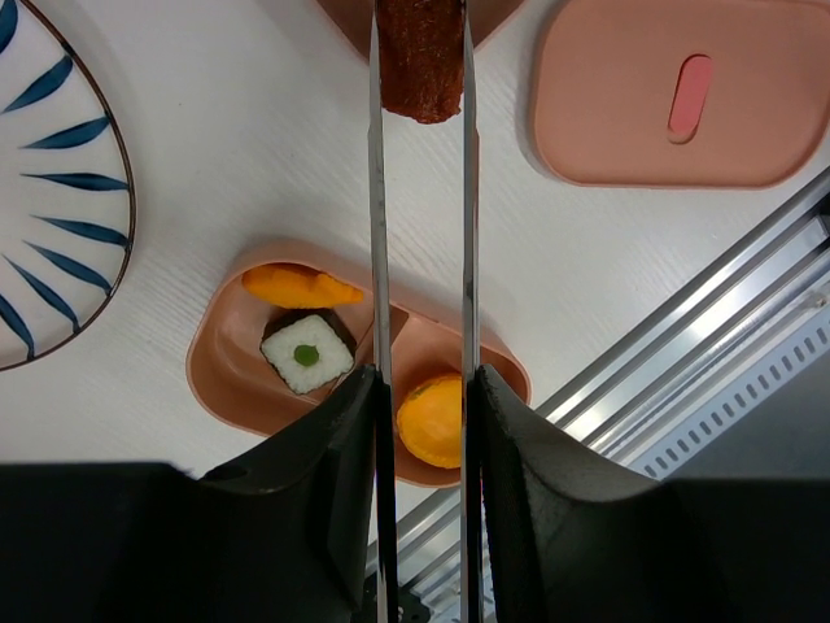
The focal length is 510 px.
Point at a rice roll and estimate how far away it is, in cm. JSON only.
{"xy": [309, 347], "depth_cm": 27.8}
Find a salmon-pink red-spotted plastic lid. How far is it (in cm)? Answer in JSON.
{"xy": [658, 94], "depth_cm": 27.7}
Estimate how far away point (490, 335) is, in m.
0.312
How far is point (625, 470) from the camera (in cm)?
7.8
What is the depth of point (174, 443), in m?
0.316
